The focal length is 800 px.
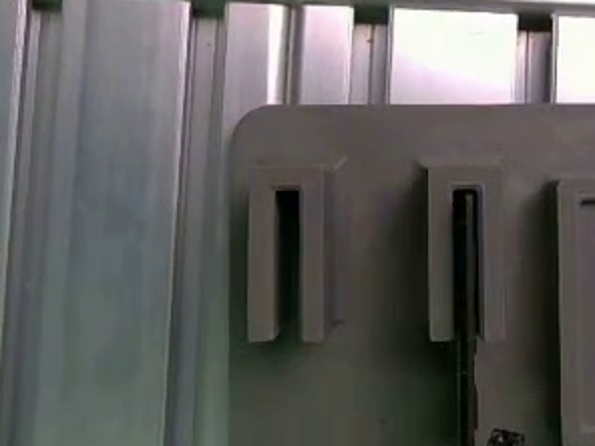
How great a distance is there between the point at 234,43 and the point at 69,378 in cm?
8.7

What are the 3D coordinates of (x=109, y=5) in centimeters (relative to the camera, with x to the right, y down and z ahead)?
(-4.4, -5.2, 19.3)

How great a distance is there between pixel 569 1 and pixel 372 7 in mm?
48

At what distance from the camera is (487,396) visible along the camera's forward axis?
0.18 m

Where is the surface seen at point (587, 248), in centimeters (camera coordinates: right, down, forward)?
(6.3, 0.6, 16.9)

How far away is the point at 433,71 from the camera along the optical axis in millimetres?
185

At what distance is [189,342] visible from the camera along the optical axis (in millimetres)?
194

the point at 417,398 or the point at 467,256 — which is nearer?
the point at 467,256

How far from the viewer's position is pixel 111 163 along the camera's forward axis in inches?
7.66

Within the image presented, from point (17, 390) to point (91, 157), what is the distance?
0.06 m

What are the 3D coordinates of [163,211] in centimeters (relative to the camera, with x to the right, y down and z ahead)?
(-3.1, -0.3, 19.4)

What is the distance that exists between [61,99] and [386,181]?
0.08 metres

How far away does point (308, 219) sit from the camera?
16.1 centimetres

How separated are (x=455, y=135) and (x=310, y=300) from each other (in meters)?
0.05

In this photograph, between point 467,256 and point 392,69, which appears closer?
point 467,256

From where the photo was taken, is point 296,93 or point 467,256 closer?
point 467,256

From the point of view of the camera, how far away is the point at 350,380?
186 mm

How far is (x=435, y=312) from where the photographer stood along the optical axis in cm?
16.5

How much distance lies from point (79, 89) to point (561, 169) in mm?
115

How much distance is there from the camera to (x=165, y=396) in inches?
7.71

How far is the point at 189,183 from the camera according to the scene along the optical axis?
0.632 ft
